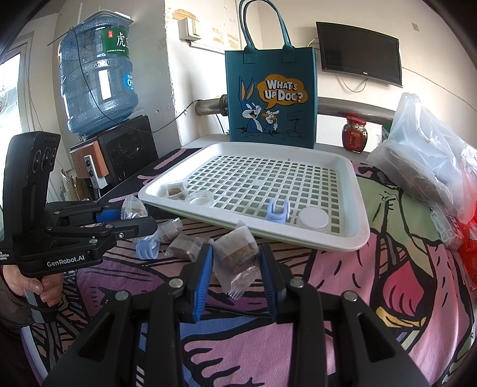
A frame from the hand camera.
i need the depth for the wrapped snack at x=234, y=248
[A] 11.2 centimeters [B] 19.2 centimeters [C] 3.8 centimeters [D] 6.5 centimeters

A

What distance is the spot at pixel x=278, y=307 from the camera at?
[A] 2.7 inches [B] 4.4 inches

A

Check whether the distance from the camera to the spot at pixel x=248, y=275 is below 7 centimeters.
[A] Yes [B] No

B

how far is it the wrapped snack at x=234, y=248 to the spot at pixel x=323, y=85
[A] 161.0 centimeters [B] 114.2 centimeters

A

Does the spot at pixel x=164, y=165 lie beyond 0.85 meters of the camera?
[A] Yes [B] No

B

